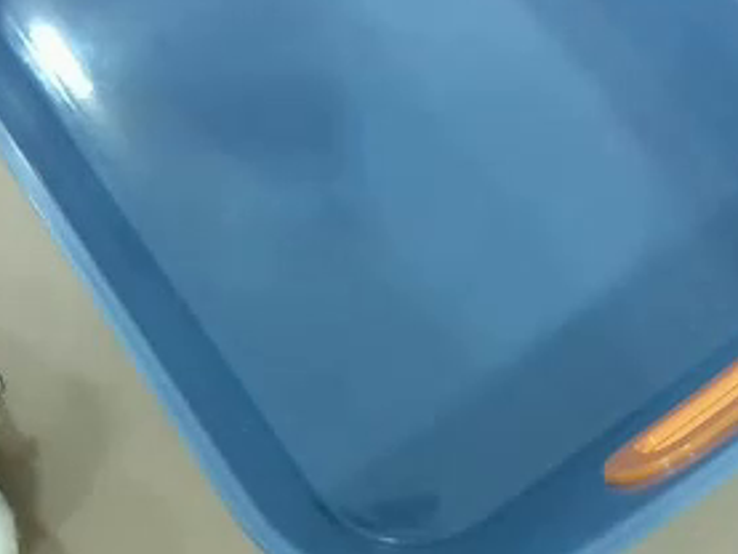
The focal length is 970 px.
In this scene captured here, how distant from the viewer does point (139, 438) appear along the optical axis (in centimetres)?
24.1

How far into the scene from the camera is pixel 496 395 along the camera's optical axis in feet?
0.79

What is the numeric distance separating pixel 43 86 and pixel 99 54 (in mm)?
18

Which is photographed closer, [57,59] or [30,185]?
[30,185]

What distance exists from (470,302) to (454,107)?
5.4cm

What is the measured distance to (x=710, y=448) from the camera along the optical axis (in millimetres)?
151

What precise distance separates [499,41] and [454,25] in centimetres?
1.3

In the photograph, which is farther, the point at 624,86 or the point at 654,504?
the point at 624,86

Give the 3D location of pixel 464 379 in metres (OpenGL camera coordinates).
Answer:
(0.024, -0.025, -0.242)

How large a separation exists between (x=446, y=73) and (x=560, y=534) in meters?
0.15

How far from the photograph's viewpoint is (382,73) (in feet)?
0.87

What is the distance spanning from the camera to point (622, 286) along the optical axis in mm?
249

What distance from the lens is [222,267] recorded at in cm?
24.9

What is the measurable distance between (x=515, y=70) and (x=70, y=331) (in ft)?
0.46

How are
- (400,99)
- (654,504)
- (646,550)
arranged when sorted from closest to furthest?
(654,504) → (646,550) → (400,99)

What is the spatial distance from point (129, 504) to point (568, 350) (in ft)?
0.39

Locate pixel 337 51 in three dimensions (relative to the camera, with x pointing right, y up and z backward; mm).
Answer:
(-8, 63, -266)

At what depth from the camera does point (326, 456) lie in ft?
0.78

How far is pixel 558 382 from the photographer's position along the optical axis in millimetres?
242

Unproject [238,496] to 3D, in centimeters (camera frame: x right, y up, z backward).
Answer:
(-1.9, -3.3, -14.1)

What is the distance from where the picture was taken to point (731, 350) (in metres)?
0.24

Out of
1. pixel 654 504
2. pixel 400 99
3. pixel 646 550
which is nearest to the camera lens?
pixel 654 504

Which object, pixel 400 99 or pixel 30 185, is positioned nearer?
pixel 30 185
